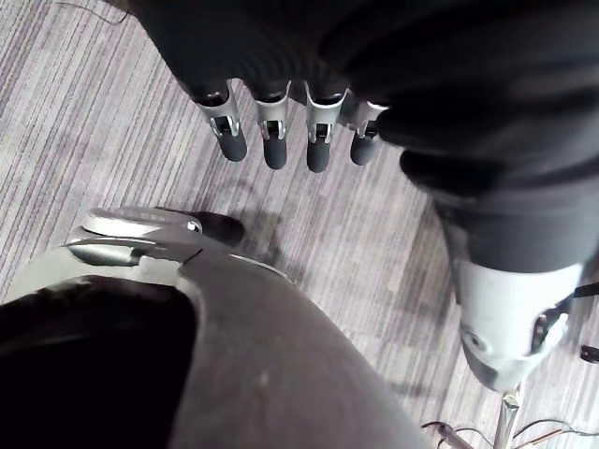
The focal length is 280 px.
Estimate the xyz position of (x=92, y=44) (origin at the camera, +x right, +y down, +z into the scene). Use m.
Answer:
(-0.383, -0.336, 0.499)

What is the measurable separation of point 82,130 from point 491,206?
646 mm

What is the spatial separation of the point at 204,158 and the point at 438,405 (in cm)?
82.2

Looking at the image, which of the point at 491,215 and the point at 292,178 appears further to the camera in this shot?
the point at 292,178

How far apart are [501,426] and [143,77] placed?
102.8 cm

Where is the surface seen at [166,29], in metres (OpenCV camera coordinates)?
(-0.036, -0.051, 0.071)

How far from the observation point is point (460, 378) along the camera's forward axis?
2.472ft

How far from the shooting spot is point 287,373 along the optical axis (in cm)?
8.1

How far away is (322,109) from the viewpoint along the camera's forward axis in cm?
13.5

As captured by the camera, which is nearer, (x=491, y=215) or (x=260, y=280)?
(x=491, y=215)

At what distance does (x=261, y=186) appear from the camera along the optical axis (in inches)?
23.40

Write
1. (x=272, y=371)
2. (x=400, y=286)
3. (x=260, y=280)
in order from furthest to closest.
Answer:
1. (x=400, y=286)
2. (x=260, y=280)
3. (x=272, y=371)

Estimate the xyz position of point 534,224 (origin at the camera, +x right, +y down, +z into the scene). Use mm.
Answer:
(51, -2, 64)

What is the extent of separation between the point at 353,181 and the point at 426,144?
1.972 ft

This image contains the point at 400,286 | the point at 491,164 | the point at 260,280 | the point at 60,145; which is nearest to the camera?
the point at 491,164

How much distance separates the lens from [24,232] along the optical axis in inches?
19.01

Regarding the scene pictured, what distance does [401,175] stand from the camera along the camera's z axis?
27.11 inches

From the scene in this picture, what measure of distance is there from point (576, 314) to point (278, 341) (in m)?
1.145

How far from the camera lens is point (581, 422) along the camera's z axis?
909 millimetres

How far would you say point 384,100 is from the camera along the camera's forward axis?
0.067 m

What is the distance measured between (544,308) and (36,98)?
2.332 ft

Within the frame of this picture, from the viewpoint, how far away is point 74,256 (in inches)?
5.56

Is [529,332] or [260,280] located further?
[260,280]
